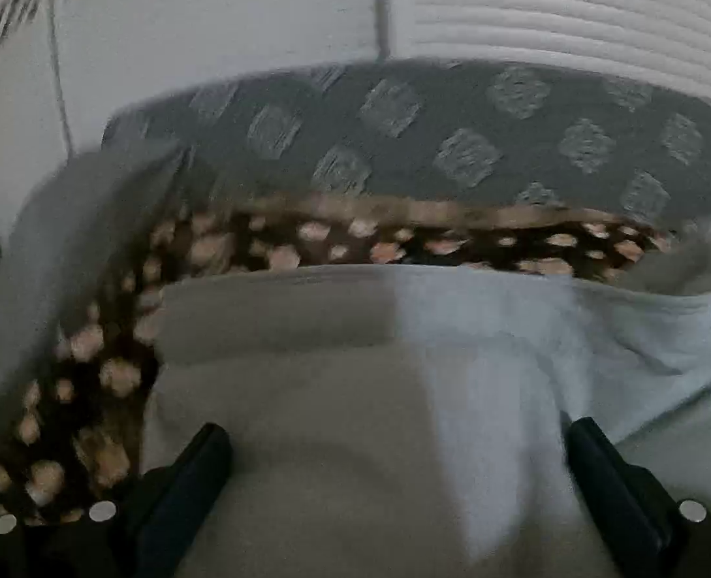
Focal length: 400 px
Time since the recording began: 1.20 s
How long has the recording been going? 1.20 s
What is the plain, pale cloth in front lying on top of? The dark spotted fabric
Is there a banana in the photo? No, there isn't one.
Seen from the camera, which is farther off, the dark flowered blanket located at [87, 368] or pixel [267, 515]? the dark flowered blanket located at [87, 368]
Which lies at a shorter distance from the camera: pixel [532, 57] or pixel [640, 110]? pixel [640, 110]
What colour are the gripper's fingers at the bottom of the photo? Black
